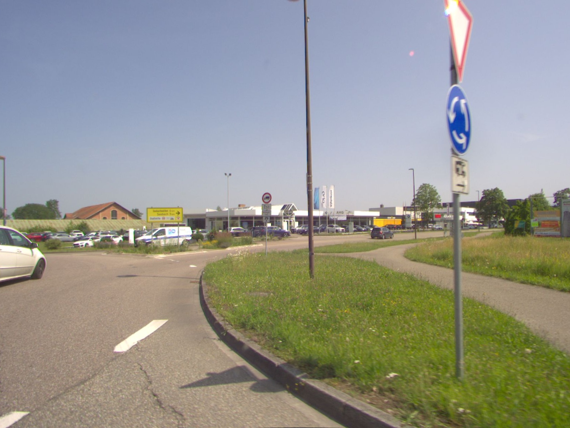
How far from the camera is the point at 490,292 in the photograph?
809 cm

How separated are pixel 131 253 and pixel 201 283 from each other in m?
15.8

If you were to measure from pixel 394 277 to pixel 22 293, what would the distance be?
9469 millimetres

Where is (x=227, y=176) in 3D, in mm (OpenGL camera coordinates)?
(-8589, 5430, -52539)

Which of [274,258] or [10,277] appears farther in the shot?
[274,258]

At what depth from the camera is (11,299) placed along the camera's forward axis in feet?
24.5

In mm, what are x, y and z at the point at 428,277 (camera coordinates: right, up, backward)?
(4496, -1900, -10729)

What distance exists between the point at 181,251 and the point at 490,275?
59.8ft

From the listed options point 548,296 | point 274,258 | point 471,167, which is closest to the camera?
point 471,167

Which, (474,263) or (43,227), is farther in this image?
(43,227)

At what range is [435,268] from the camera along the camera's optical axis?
43.3 ft

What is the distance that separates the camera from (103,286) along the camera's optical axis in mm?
9201

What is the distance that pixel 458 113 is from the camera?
9.81ft

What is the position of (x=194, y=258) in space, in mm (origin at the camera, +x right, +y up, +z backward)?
(-4898, -2352, -19199)

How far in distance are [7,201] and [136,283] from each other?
30019 mm

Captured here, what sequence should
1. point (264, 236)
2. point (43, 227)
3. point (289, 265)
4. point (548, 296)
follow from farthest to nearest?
1. point (43, 227)
2. point (264, 236)
3. point (289, 265)
4. point (548, 296)

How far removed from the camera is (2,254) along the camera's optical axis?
29.2 ft

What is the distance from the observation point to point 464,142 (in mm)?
3323

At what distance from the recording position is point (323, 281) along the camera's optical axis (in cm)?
836

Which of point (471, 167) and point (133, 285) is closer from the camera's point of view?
point (471, 167)

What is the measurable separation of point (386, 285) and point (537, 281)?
13.4ft

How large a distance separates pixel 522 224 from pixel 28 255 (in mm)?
46699

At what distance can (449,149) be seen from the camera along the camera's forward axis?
9.69ft
